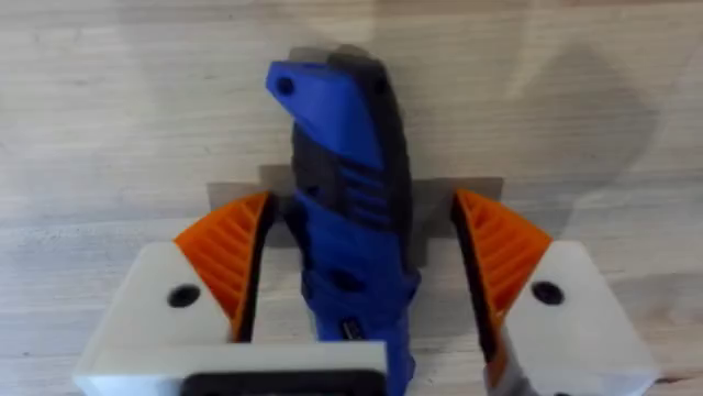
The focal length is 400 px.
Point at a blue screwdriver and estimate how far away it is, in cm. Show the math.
Position in the image: (352, 165)
Endpoints: (291, 231), (412, 215)
Span in pixels = √((412 − 291)² + (231 − 215)²) = 122 px
Physical span ≈ 5.8 cm
Distance from the camera = focal length × physical span ÷ span in pixels = 400 × 5.8 ÷ 122 = 19.0 cm
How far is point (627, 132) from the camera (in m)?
0.177
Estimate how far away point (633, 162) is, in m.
0.184
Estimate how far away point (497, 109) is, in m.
0.171
